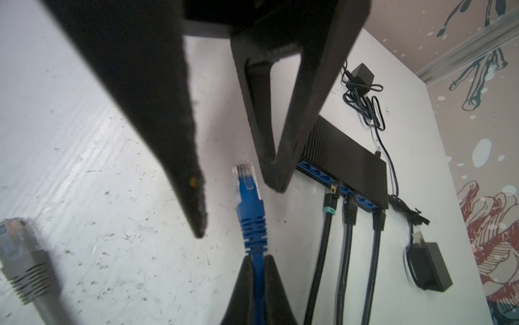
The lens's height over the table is 16cm.
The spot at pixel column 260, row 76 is 9cm above the table.
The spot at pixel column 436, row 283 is 2cm above the table.
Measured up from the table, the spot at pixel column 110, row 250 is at 0cm.
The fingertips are 7cm off the table.
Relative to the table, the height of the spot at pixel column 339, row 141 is 3cm.
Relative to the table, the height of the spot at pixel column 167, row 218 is 0cm.
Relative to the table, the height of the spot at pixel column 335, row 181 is 2cm.
